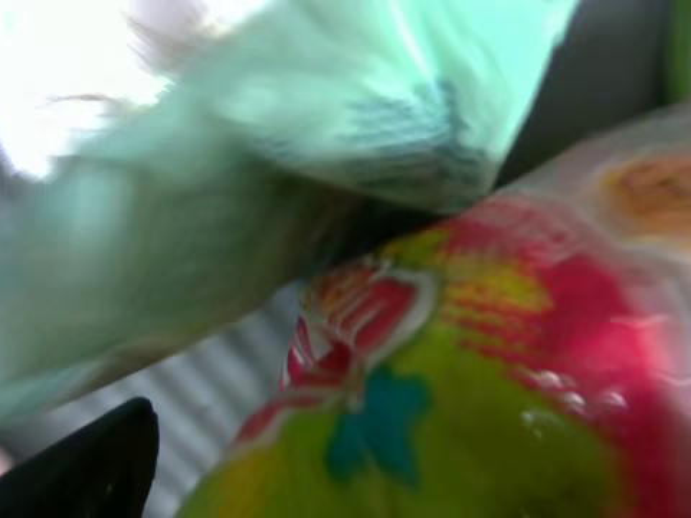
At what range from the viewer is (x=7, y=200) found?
13.1 centimetres

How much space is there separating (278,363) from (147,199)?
75 mm

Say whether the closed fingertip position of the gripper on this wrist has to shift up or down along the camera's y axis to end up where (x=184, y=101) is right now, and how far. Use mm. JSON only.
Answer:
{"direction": "up", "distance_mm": 74}

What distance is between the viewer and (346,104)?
0.394 feet

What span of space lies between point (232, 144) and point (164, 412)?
0.111 metres

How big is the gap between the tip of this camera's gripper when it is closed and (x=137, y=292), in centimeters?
7.6

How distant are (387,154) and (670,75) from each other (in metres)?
0.091

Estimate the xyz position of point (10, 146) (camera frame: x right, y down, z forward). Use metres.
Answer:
(-0.090, -0.030, 0.127)

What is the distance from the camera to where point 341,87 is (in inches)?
4.71

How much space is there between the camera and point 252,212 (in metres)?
0.133

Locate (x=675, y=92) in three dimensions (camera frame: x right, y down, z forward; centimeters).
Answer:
(10.0, -5.0, 13.7)

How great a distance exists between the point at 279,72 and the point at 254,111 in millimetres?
12

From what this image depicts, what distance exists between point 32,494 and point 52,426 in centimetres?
14.7

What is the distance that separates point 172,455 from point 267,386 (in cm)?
4.9

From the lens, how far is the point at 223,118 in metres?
0.121

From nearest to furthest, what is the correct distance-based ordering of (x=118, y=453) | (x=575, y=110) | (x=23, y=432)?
(x=118, y=453)
(x=575, y=110)
(x=23, y=432)

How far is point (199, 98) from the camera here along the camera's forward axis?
12.0cm

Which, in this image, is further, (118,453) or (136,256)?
(136,256)

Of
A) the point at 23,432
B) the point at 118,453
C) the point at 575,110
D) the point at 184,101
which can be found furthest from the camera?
the point at 23,432

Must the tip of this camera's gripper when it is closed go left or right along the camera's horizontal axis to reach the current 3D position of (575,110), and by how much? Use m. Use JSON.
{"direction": "right", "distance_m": 0.069}

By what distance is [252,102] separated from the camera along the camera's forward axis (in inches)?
4.72

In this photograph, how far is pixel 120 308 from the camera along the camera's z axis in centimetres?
13.4

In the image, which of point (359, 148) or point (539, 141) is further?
point (539, 141)

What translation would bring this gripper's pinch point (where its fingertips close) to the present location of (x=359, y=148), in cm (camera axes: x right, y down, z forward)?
(0.2, -6.3, 2.7)

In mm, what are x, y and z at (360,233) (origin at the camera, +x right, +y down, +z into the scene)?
(5, -8, 149)

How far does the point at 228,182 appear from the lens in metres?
0.128
